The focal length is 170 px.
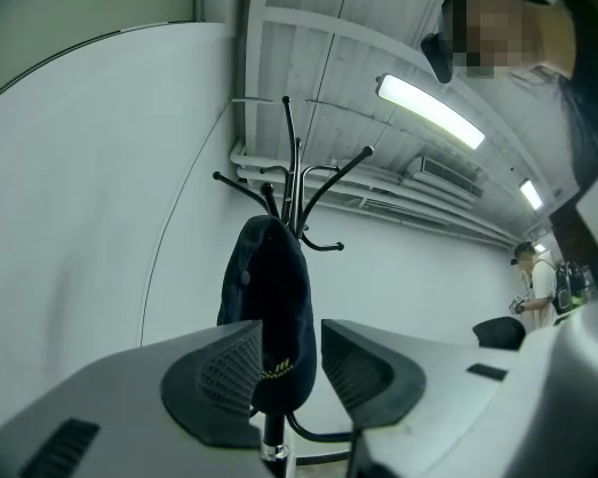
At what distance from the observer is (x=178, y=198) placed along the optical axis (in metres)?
0.81

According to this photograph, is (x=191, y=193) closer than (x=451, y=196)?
Yes

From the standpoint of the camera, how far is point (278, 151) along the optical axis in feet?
5.89

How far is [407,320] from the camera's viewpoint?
159.9 cm

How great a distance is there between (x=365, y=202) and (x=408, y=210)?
2.318 ft

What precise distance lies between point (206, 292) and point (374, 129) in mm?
2190

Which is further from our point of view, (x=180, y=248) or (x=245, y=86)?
(x=245, y=86)

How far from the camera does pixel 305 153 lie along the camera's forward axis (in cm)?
182.3

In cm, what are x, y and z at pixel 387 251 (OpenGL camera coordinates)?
(104.1, -14.6, -192.4)

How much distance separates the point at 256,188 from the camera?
1.82 meters

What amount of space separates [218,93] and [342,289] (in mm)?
1923

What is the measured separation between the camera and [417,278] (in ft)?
6.08

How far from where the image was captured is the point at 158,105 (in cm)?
45.7

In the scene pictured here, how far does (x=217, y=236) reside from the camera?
1551mm

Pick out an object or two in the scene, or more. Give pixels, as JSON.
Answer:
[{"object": "cap", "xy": [269, 296]}, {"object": "person", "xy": [536, 278]}]

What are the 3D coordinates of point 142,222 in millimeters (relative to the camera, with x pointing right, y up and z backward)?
(-640, 64, -554)

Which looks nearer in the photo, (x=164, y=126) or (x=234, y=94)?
(x=164, y=126)

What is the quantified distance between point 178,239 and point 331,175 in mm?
1387
